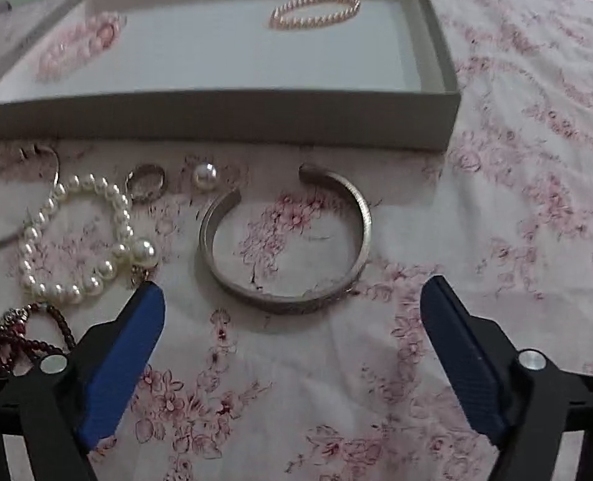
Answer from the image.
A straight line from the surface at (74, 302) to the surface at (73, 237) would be 0.037 m long.
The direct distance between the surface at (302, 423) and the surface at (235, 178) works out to 0.111 m.
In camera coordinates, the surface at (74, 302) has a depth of 0.143 m.
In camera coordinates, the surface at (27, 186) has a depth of 0.185 m.
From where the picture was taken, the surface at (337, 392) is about 0.123 m away.
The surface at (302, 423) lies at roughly 0.118 m from the camera.
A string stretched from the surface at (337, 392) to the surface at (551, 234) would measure 0.114 m.
